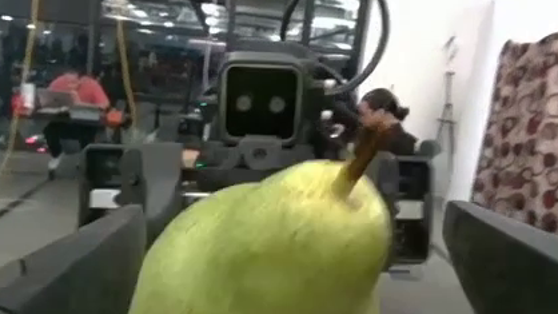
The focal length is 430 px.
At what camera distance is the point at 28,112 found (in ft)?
12.91

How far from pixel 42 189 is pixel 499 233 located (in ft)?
14.66

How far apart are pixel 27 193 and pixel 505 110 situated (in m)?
3.93

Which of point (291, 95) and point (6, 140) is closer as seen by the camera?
point (291, 95)

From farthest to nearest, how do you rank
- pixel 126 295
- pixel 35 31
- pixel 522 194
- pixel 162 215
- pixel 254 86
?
pixel 35 31 > pixel 522 194 > pixel 254 86 > pixel 162 215 > pixel 126 295

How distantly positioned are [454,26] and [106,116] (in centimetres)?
353.5

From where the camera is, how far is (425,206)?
22.8cm

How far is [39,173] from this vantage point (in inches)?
169.45

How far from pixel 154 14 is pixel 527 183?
3719 millimetres

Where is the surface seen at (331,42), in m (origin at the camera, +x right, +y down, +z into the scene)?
(0.562, -1.240, 4.679)

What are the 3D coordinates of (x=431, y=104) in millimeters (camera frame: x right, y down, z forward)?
(1550, -533, 4487)

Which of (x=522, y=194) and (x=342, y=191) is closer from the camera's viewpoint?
(x=342, y=191)

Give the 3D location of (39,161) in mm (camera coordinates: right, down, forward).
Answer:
(-2452, 41, 4268)

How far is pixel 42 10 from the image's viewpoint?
4.15 meters

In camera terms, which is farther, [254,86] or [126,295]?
[254,86]

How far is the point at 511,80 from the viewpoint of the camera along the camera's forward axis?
2.90 m

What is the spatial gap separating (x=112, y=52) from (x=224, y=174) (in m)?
4.64

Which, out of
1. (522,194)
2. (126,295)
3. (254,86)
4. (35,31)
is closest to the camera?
(126,295)

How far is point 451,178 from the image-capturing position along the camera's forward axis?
168.51 inches

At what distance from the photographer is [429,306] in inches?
109.58

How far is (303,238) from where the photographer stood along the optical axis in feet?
0.32

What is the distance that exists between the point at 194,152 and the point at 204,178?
15mm

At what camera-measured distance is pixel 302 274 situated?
0.10 metres
